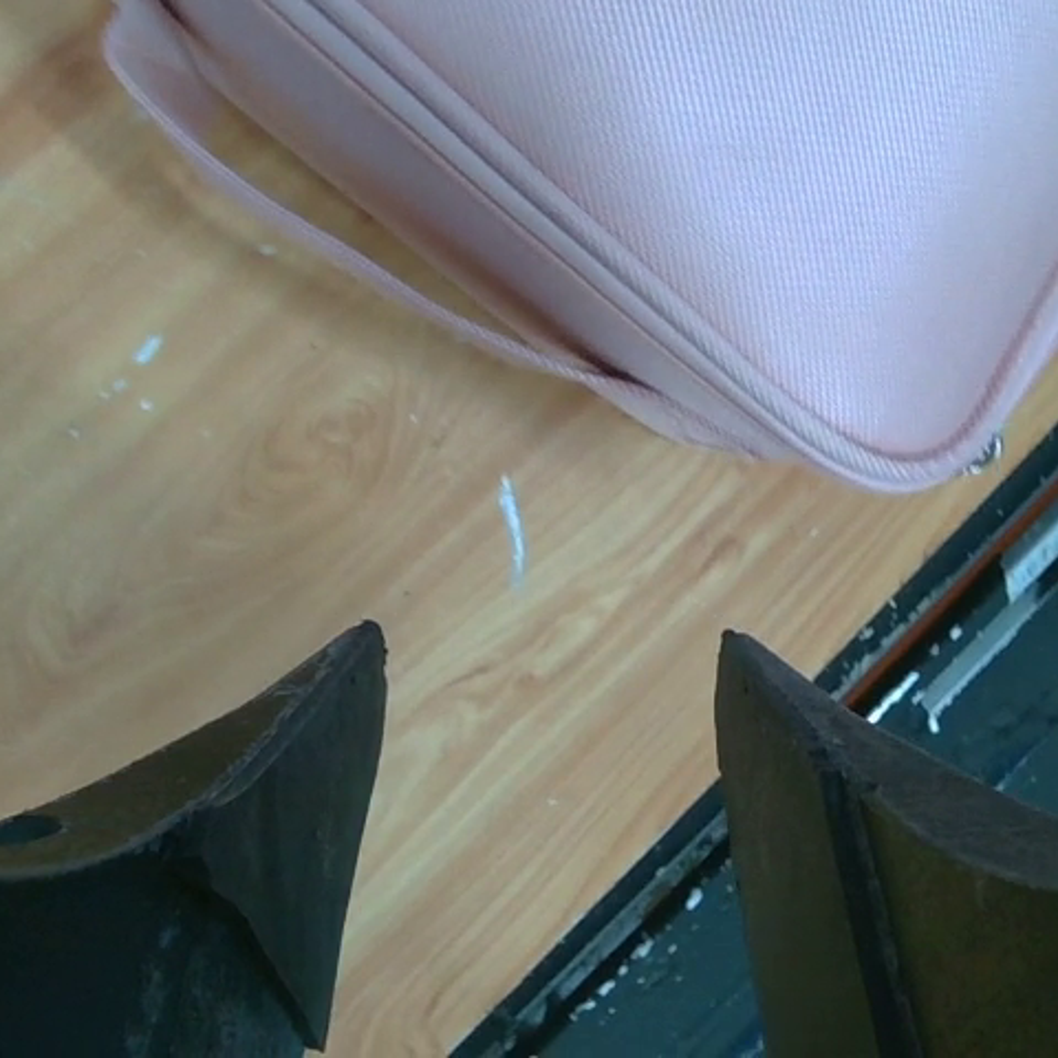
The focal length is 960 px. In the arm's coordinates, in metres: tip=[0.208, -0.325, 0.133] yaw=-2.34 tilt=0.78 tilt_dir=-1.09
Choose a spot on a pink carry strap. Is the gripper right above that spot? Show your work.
Pink carry strap: at (184, 109)
Where the gripper would land: (414, 534)
Offset right in the image ≈ -0.055 m
Offset up in the image ≈ 0.106 m
Image right, in the arm's axes = (cos(yaw), sin(yaw)) = (cos(-2.34), sin(-2.34)) = (-0.696, -0.718)
Image up, in the arm's axes = (-sin(yaw), cos(yaw)) = (0.718, -0.696)
Move = offset right * image right + offset up * image up = -0.055 * (-0.696, -0.718) + 0.106 * (0.718, -0.696) = (0.114, -0.034) m
Goal = tip + move = (0.208, -0.325) + (0.114, -0.034) = (0.322, -0.359) m
Length of the move = sqrt(0.114^2 + (-0.034)^2) = 0.119 m
Lined up (within 0.02 m)? 0.119 >= 0.02, so no
